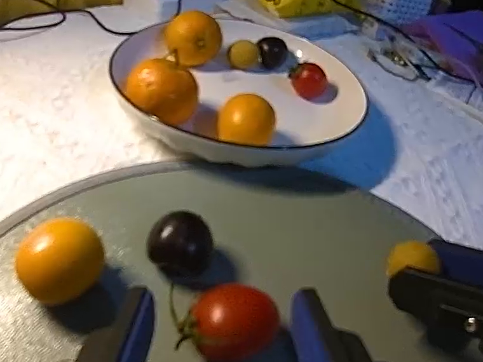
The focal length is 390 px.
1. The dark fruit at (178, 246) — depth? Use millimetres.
It's about 155 mm away.
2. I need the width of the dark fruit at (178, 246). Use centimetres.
Somewhere near 2.7 cm.
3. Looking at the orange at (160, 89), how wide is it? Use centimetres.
My estimate is 4.3 cm.
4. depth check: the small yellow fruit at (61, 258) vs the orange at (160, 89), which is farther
The orange.
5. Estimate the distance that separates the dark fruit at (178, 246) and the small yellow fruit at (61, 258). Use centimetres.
It's about 4.6 cm.
